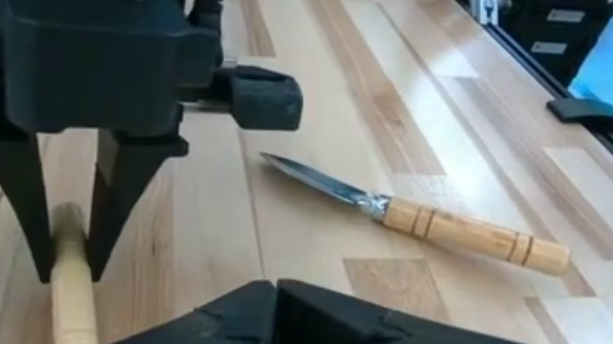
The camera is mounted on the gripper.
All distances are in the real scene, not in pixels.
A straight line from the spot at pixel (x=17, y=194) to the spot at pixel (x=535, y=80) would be 45.1 cm long.
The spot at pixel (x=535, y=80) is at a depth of 51.0 cm.
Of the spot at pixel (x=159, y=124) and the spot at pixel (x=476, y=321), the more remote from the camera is the spot at pixel (x=476, y=321).
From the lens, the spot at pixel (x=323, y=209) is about 31.3 cm away.
